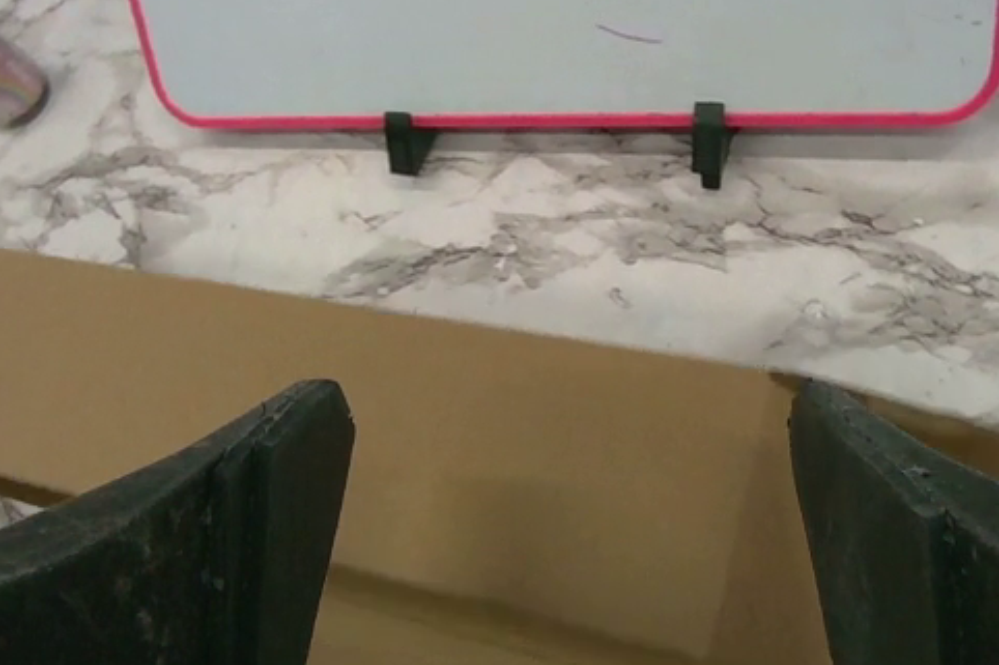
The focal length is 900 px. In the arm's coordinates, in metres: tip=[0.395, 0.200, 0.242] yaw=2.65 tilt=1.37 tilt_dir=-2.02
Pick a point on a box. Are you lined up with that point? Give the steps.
Box: at (571, 628)
Spot straight below the gripper: (619, 468)
Offset right in the picture ~ -0.010 m
Offset up in the picture ~ -0.030 m
Picture right, in the arm's axes = (cos(yaw), sin(yaw)) = (cos(2.65), sin(2.65)) = (-0.882, 0.472)
Picture up, in the arm's axes = (-sin(yaw), cos(yaw)) = (-0.472, -0.882)
Move = offset right * picture right + offset up * picture up = -0.010 * (-0.882, 0.472) + (-0.030) * (-0.472, -0.882) = (0.023, 0.022) m
Target = tip + move = (0.395, 0.200) + (0.023, 0.022) = (0.418, 0.222) m
Distance to move = sqrt(0.023**2 + 0.022**2) = 0.032 m
Lined up (within 0.02 m)? 0.032 >= 0.02, so no
